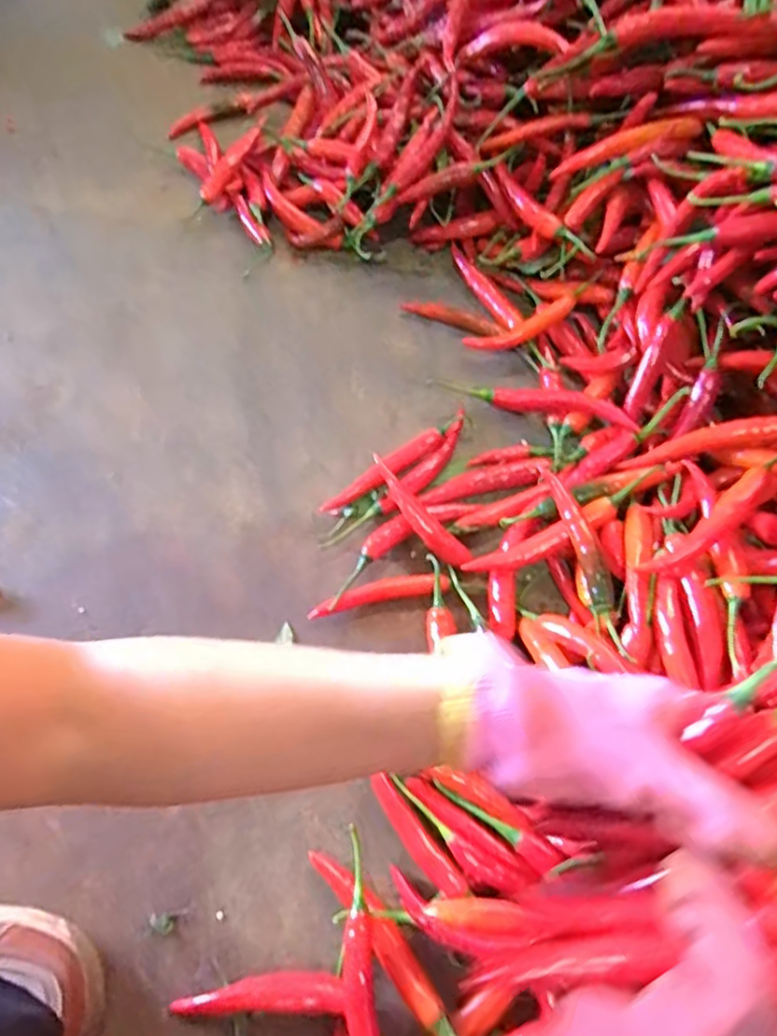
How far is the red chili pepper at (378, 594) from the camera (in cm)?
51.1
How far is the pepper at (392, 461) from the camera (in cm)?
54.9
